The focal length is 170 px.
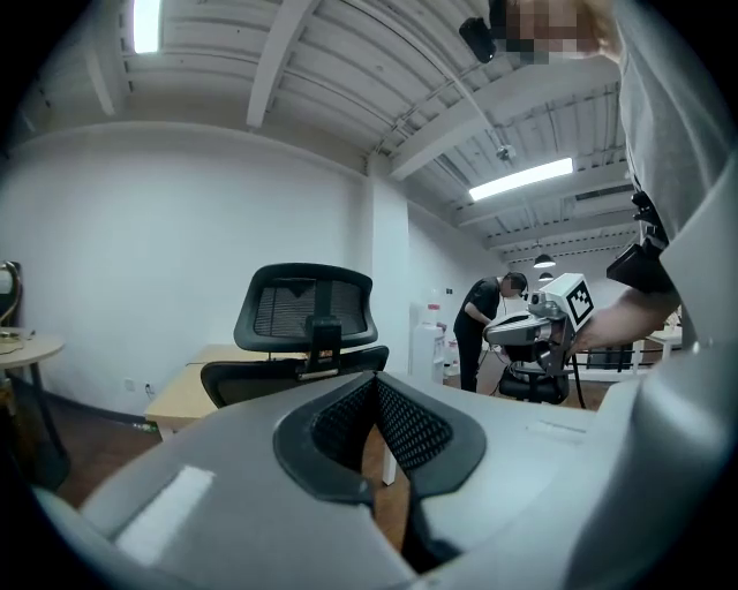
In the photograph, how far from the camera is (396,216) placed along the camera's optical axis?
73.67 inches

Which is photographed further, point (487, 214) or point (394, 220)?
point (487, 214)

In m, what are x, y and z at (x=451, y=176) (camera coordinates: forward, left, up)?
(2.159, -1.187, 1.664)

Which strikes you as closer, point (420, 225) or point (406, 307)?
point (406, 307)

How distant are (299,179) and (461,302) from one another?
3274 mm

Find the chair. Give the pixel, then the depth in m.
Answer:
(306,312), 0.345 m

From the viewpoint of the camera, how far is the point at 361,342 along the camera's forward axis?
0.42 meters

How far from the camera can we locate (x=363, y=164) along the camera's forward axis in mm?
1833

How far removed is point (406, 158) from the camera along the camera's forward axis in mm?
1624

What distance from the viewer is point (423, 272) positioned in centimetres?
243.0

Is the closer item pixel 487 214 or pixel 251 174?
pixel 251 174

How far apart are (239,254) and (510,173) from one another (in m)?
2.64

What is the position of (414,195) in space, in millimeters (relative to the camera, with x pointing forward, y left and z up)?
(2312, -639, 1379)

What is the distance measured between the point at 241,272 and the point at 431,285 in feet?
7.76

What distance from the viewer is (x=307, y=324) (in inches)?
13.05

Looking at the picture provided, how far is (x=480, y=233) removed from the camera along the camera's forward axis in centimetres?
391.7

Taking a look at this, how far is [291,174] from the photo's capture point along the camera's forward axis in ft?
4.53

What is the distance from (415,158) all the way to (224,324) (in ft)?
7.63
